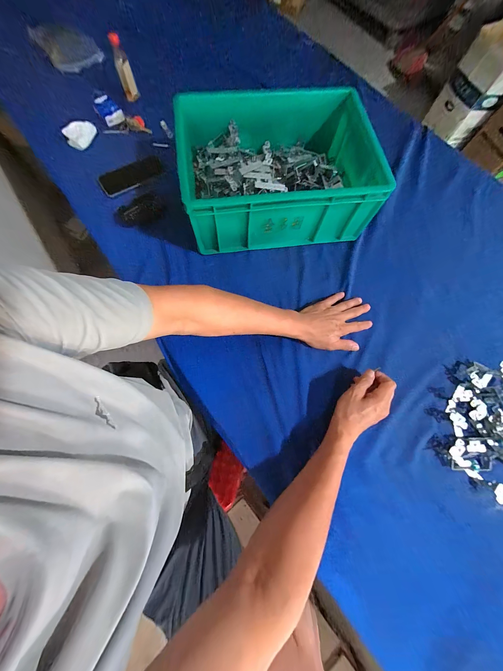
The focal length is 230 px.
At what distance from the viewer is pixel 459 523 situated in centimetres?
39.1

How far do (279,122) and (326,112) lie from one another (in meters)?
0.113

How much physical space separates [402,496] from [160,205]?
2.619 ft

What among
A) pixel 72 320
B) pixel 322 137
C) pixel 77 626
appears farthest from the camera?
pixel 322 137

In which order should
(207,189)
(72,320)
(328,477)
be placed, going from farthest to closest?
(207,189), (328,477), (72,320)

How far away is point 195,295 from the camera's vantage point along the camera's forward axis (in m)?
0.337

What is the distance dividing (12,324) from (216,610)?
0.329 m

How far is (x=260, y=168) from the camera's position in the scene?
1.578ft

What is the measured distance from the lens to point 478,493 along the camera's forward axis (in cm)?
40.4

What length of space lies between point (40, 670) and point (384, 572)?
43.8 cm

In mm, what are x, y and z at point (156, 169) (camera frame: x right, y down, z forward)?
(-244, -429, 583)

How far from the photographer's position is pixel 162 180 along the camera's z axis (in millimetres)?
576

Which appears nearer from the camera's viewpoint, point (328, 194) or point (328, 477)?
point (328, 477)

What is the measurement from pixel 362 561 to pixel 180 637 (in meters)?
0.298

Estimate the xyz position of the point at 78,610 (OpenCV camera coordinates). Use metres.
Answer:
(-0.121, 0.192, 0.158)

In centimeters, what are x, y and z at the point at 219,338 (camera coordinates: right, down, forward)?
(-6.4, 0.6, 45.3)

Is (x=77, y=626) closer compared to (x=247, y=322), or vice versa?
(x=77, y=626)

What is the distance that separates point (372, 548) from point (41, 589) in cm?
44.3

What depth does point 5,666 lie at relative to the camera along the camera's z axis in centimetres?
11.5

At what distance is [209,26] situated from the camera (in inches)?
15.62

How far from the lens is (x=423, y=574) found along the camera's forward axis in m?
0.356

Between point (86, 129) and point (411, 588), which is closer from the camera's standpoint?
point (411, 588)

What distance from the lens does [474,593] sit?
362 millimetres
